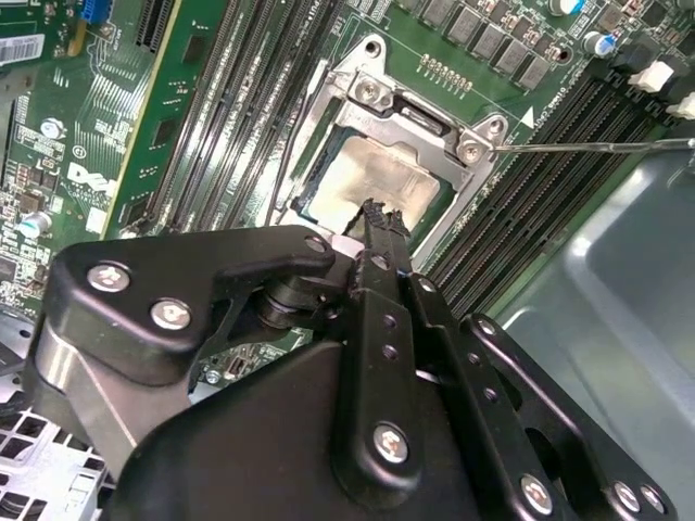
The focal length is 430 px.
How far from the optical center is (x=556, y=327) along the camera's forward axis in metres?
0.18

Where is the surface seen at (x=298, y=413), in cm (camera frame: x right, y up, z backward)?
(-0.7, -2.4, -6.8)

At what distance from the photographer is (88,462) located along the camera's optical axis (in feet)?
0.77

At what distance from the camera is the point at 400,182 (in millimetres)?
170

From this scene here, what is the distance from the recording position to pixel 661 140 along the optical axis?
0.553 feet

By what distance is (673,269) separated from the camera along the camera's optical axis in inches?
5.93

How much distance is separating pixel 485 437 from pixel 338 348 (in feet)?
0.10

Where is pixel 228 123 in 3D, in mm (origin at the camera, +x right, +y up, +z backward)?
(-44, 51, -161)

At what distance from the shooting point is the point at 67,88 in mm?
155

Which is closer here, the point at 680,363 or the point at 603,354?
the point at 680,363

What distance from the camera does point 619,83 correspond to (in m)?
0.15

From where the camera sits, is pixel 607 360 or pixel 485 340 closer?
pixel 485 340

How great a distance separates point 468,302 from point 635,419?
8.5 centimetres

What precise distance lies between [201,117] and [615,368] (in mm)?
175

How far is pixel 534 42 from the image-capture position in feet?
0.49

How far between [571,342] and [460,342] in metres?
0.10

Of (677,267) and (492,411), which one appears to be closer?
(492,411)
